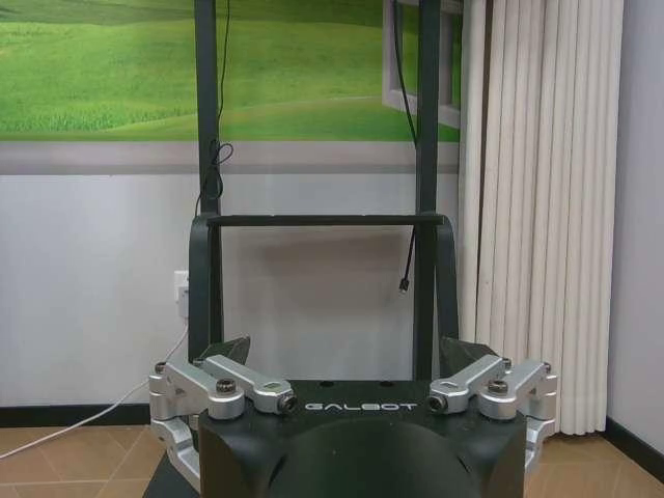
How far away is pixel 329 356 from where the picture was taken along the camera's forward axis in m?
1.13

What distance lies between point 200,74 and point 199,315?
20.86 inches

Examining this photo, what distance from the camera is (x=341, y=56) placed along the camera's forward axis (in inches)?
40.95

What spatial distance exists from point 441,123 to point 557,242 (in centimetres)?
41.9

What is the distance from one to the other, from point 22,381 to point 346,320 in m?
0.89

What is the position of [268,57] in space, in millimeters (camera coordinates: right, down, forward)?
(-154, -498, 1030)

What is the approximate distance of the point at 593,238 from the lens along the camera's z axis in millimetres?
988

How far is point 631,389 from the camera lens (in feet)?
3.26

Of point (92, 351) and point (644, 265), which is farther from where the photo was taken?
point (92, 351)

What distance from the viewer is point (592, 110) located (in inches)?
37.59

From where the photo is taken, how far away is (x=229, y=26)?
1.01 m

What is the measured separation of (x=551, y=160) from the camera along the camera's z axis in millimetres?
967

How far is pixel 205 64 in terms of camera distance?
892mm

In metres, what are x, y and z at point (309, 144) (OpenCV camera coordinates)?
(-0.049, -0.282, 1.062)

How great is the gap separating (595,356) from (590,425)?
0.595ft

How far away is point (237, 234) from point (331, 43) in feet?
1.81

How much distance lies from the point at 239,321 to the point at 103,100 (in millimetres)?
666

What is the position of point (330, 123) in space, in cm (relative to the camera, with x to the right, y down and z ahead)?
(0.5, -33.6, 105.8)

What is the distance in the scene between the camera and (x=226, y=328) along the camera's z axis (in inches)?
43.59
